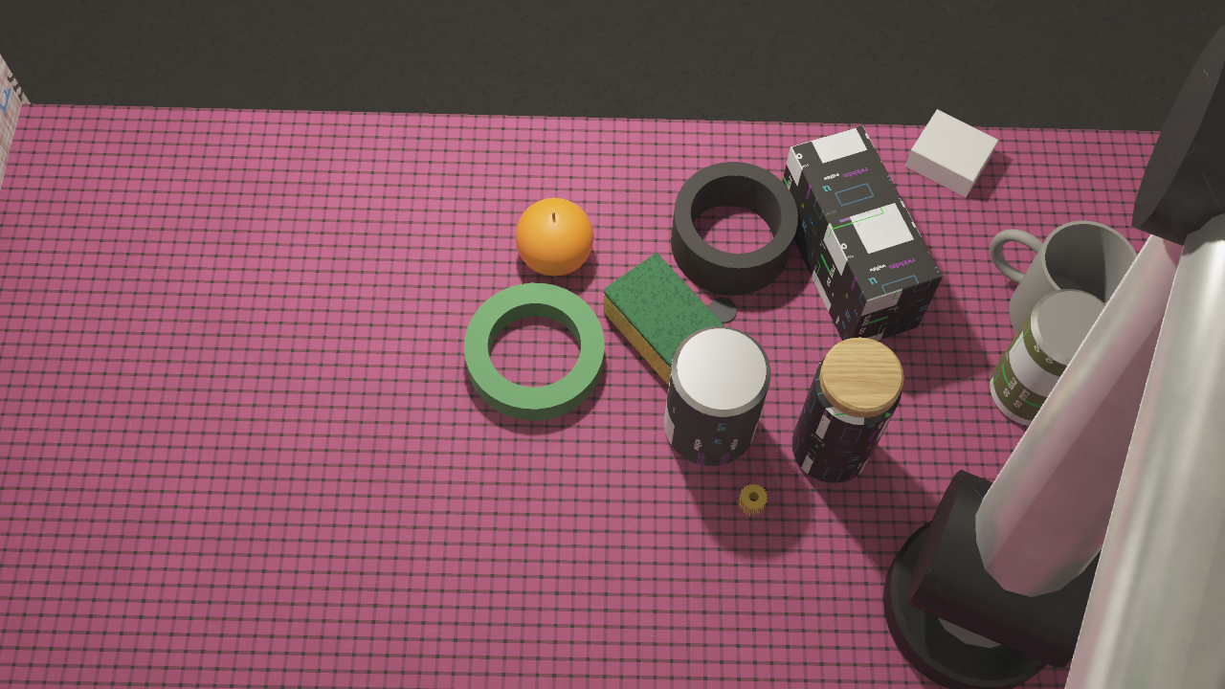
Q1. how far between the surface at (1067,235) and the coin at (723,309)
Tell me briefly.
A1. Roughly 28.5 centimeters.

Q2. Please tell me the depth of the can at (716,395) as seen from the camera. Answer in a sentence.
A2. That's 100.0 centimeters.

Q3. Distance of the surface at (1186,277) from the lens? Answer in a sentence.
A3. It's 61.0 centimeters away.

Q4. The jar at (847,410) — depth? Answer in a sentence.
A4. I'd estimate 96.4 centimeters.

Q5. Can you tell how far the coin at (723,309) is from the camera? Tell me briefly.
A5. About 115.3 centimeters from the camera.

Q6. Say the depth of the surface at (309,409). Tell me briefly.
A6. Looks like 110.8 centimeters.

